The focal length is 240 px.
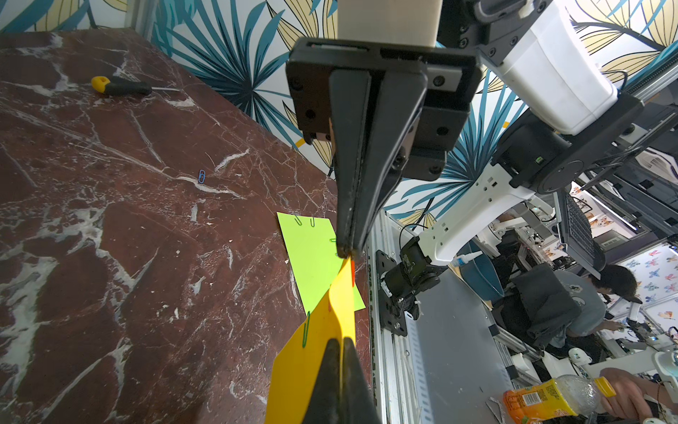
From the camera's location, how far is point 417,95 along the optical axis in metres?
0.109

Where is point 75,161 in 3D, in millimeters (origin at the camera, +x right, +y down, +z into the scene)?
(-341, -62, 308)

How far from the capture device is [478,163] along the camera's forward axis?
2.364 feet

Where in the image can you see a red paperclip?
(353, 270)

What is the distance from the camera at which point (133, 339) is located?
0.245 m

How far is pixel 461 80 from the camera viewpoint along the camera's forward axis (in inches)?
4.85

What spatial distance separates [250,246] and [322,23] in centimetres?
49.6

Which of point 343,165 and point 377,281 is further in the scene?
point 377,281

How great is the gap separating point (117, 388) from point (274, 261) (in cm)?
22.7

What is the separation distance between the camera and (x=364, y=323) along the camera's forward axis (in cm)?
46.4

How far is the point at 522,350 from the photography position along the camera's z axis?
2.672 feet

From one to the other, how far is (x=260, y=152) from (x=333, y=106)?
20.20 inches

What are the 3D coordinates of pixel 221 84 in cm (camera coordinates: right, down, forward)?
(-31.5, -32.1, 64.1)

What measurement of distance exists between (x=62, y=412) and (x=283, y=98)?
0.637 metres

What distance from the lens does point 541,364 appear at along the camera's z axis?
849 mm

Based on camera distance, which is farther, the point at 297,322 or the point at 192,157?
the point at 192,157

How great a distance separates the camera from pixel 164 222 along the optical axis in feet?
1.097

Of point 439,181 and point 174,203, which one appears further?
point 439,181
